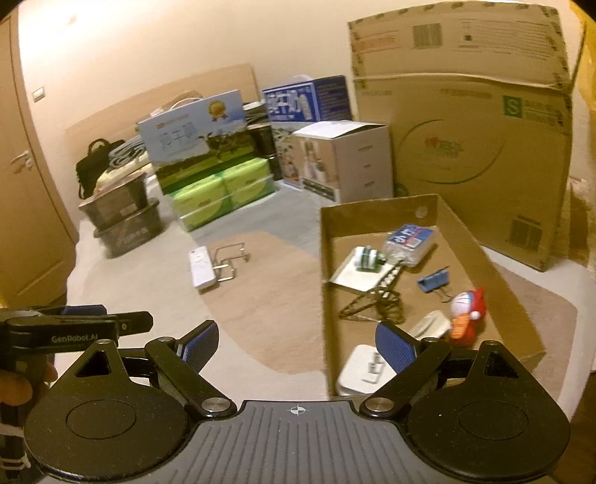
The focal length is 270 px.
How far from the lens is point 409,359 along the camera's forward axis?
0.09 meters

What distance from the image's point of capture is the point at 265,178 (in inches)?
27.84

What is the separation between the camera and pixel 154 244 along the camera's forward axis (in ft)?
2.11

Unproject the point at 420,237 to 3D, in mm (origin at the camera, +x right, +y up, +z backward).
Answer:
(186, 31, -391)

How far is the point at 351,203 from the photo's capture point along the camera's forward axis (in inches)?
17.92

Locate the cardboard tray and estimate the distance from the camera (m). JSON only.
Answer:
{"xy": [376, 212], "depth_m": 0.461}

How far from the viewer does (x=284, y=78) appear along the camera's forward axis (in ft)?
4.87

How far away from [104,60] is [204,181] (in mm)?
1493

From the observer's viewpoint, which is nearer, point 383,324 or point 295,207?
point 383,324

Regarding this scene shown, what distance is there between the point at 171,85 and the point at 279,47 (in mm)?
716

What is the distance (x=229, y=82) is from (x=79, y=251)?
58.24 inches

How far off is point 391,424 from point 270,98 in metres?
0.73

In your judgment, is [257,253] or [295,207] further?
[295,207]

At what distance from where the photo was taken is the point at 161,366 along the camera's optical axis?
0.07 meters

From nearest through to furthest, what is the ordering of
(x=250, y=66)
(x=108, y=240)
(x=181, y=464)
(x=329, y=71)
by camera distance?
(x=181, y=464) → (x=108, y=240) → (x=329, y=71) → (x=250, y=66)

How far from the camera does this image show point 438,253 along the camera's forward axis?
0.41 m

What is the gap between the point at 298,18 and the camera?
1.10 metres

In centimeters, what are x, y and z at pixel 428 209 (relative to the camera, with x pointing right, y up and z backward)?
(23.4, 8.6, -45.1)
